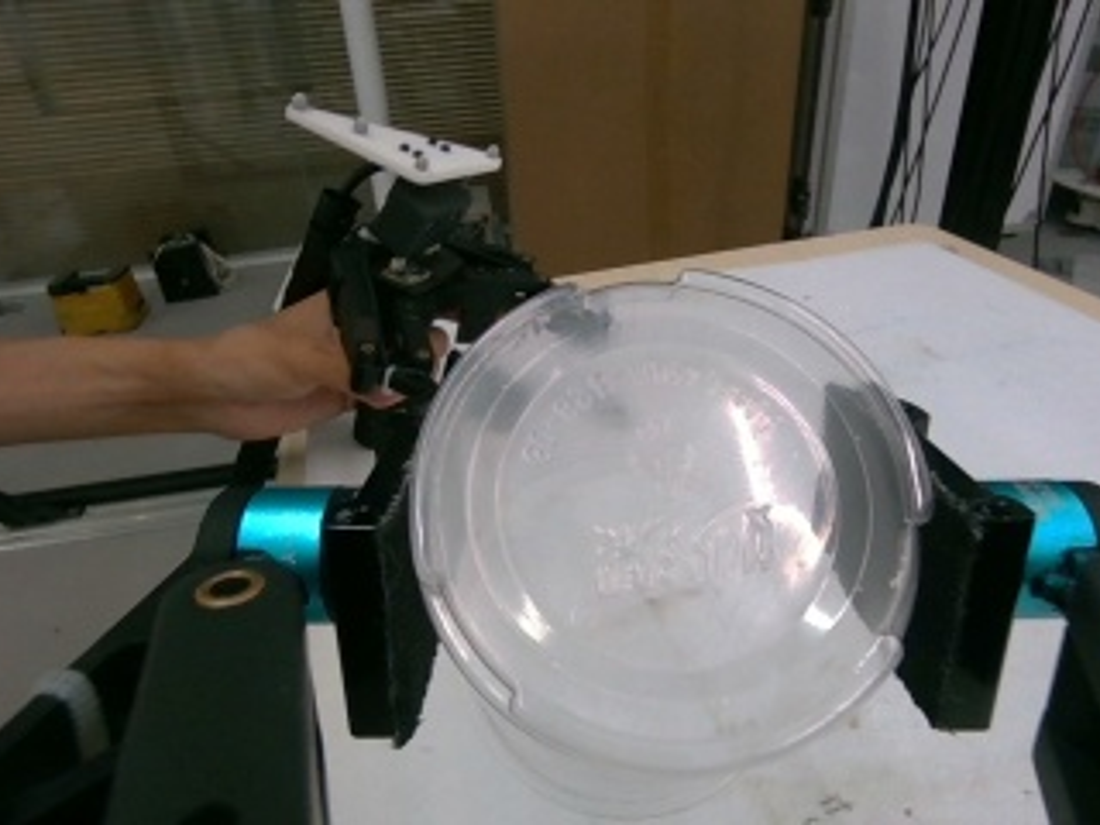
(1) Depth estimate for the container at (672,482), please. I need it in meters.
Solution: Roughly 0.083 meters.
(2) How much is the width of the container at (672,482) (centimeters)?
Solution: Roughly 5.5 centimeters.
